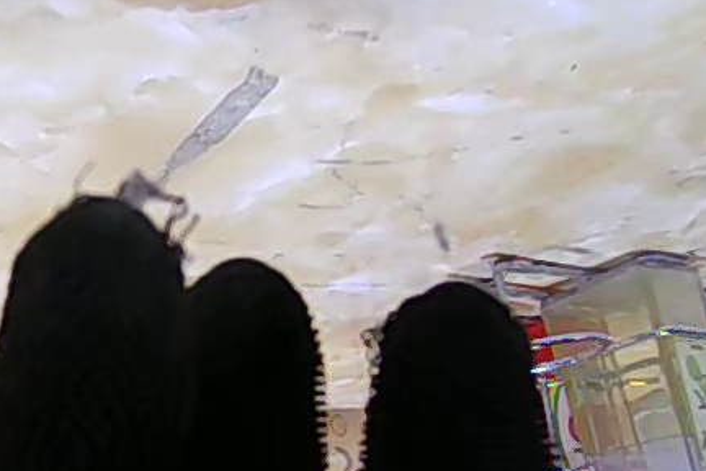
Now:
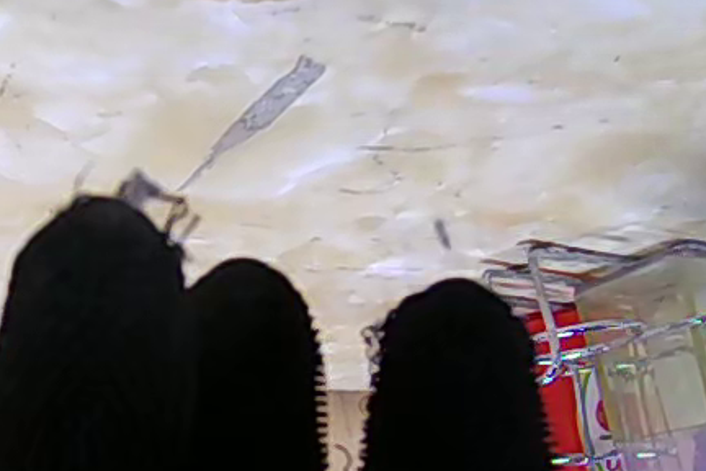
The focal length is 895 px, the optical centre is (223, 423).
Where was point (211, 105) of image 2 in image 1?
[162, 119]
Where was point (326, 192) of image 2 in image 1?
[285, 207]
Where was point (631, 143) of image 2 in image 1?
[592, 153]
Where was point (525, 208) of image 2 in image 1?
[487, 221]
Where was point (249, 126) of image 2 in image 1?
[202, 141]
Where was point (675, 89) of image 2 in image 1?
[634, 97]
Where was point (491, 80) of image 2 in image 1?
[447, 90]
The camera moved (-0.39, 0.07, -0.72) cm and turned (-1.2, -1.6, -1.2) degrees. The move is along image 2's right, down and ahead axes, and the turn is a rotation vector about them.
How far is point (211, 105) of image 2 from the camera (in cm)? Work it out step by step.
Match in image 1: (162, 119)
Lens distortion: small
With the camera's turn undone = (162, 119) rotated by (1.2, 1.6, 1.2) degrees = (193, 97)
Disparity in x = 193 - 211 = -18 px
Pixels from centre = 193 - 223 = -30 px
Depth = (focal length * move right - pixels from centre * move ahead) / disparity = (895 * (-0.39) - (-30) * (-0.72)) / (-18) = (-349.05 - 21.6) / (-18) = -370.65 / (-18) = 20.6 cm
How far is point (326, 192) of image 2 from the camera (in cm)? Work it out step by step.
Match in image 1: (285, 207)
Lens distortion: small
With the camera's turn undone = (285, 207) rotated by (1.2, 1.6, 1.2) degrees = (315, 188)
Disparity in x = 315 - 326 = -11 px
Pixels from centre = 315 - 223 = 92 px
Depth = (focal length * move right - pixels from centre * move ahead) / disparity = (895 * (-0.39) - 92 * (-0.72)) / (-11) = (-349.05 - (-66.24)) / (-11) = -282.81 / (-11) = 25.7 cm
